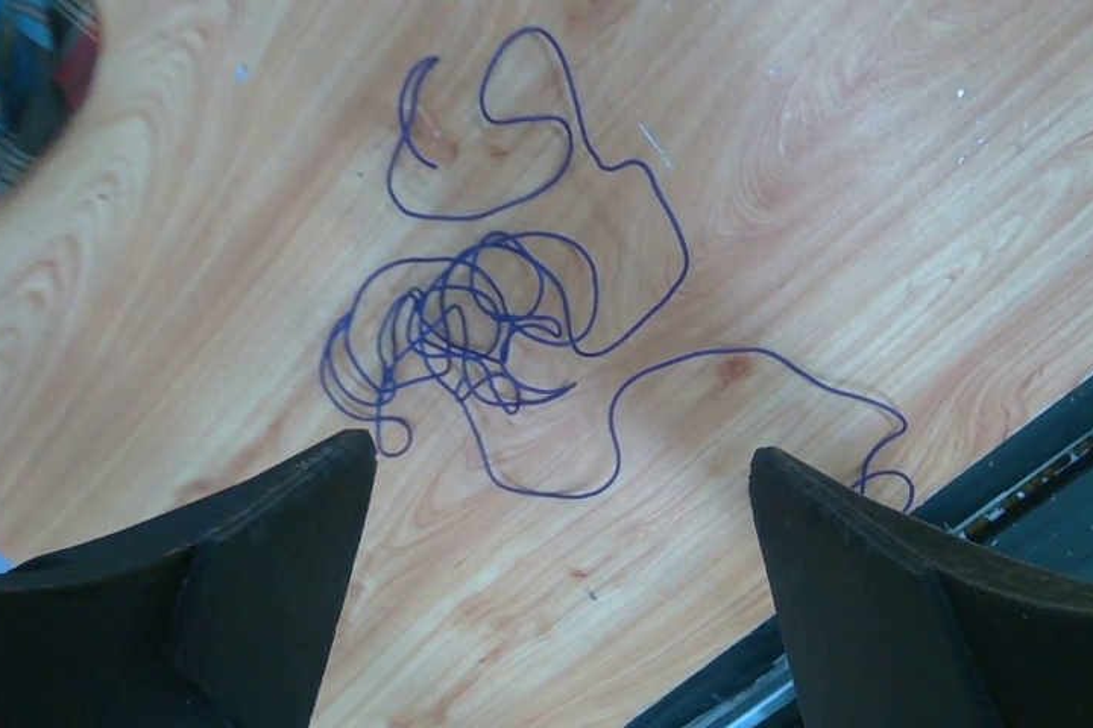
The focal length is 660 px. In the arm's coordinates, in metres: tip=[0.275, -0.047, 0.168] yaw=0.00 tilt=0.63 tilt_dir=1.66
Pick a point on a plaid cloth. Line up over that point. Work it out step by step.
Plaid cloth: pixel (3, 53)
Going straight down, the gripper lands at: (588, 328)
Gap right in the image ≈ -0.230 m
Gap up in the image ≈ 0.110 m
Image right, in the arm's axes = (cos(yaw), sin(yaw)) = (cos(0.00), sin(0.00)) = (1.000, 0.000)
Image up, in the arm's axes = (-sin(yaw), cos(yaw)) = (0.000, 1.000)
Move = gap right × image right + gap up × image up = -0.230 × (1.000, 0.000) + 0.110 × (0.000, 1.000) = (-0.230, 0.110) m
New position = tip + move = (0.275, -0.047) + (-0.230, 0.110) = (0.045, 0.063) m
Distance to move = √((-0.230)² + 0.110²) = 0.255 m
Lined up before moving (within 0.02 m)? 0.255 ≥ 0.02, so no
